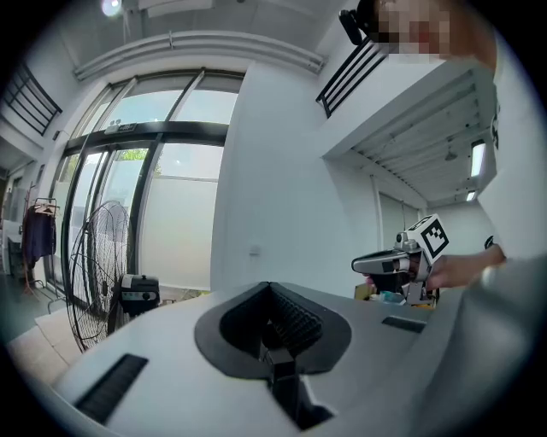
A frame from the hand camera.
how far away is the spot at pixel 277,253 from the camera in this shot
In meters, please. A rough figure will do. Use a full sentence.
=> The spot at pixel 277,253 lies at roughly 1.1 m from the camera.
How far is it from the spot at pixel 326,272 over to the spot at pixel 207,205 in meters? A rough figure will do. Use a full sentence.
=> Measured point to point, the spot at pixel 326,272 and the spot at pixel 207,205 are 1.4 m apart.
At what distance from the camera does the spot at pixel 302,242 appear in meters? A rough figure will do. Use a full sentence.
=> Along the camera's viewing axis, the spot at pixel 302,242 is 1.2 m out.
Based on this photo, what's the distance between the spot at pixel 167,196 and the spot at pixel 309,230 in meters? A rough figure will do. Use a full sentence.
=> The segment joining the spot at pixel 167,196 and the spot at pixel 309,230 has a length of 1.5 m.
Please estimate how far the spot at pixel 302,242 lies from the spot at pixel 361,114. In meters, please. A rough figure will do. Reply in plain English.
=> Straight-line distance, the spot at pixel 302,242 to the spot at pixel 361,114: 1.4 m.
